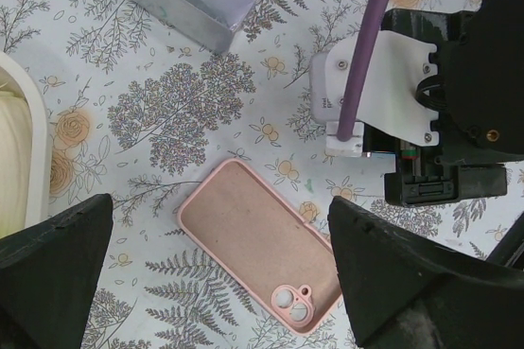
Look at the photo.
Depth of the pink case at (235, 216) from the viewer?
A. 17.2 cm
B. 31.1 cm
B
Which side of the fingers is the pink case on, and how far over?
right: 1.2 cm
